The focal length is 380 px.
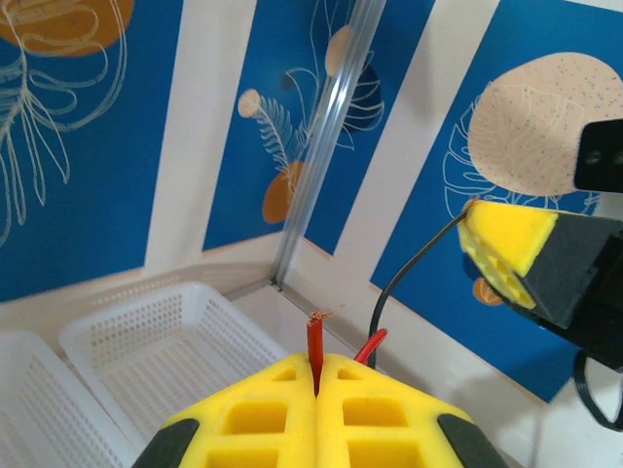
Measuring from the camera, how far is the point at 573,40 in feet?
1.97

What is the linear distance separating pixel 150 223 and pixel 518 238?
59.2 cm

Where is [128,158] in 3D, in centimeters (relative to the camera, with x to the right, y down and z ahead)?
(-26.8, -10.9, 55.3)

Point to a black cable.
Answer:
(403, 267)

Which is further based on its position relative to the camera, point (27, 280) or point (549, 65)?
point (549, 65)

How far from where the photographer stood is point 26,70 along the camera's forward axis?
411 millimetres

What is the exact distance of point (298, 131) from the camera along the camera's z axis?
820mm

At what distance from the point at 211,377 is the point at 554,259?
0.61 meters

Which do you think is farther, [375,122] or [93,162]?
[375,122]

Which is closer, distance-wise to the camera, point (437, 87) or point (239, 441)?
point (239, 441)

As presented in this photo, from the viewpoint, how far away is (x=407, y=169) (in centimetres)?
79.5

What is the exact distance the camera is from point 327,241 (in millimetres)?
946

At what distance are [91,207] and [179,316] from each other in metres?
0.26

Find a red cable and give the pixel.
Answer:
[316, 341]

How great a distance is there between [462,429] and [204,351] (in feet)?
2.33

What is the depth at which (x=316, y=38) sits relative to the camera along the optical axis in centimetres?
72.3

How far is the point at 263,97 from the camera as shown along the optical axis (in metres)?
0.69

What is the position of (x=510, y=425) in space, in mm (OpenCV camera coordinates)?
(396, 383, 756)

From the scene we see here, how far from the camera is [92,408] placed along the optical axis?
459 millimetres
